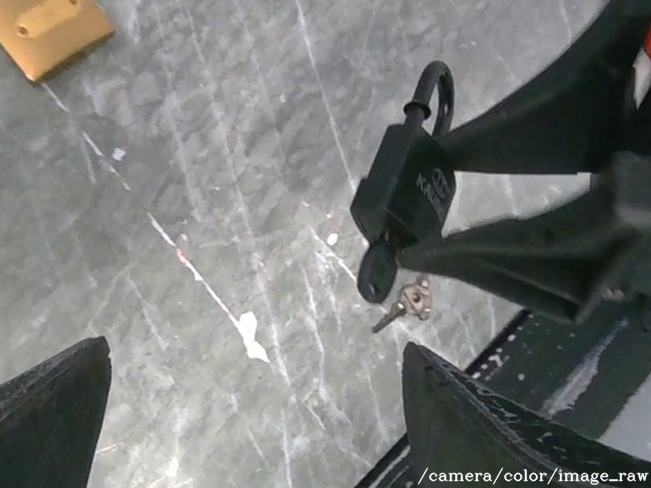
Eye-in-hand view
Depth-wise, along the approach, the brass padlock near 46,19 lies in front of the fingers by 22.7 cm.
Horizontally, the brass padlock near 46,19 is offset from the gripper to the left.
